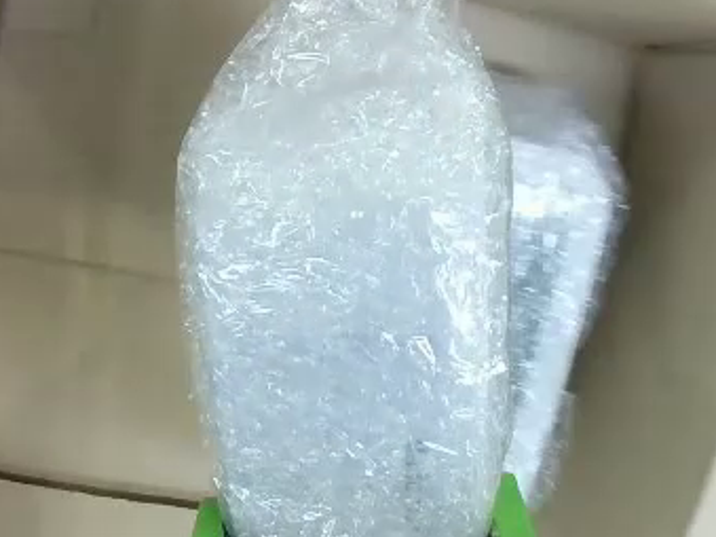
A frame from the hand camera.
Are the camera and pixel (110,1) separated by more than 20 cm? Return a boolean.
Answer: true
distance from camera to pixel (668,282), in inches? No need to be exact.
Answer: About 10 in.
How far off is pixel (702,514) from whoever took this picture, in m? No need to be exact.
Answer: 0.22 m, roughly.
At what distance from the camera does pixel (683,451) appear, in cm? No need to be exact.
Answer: Looks like 23 cm.
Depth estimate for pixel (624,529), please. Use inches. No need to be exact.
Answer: The camera is 10 in from pixel (624,529).
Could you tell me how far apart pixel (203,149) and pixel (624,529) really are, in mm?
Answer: 213 mm
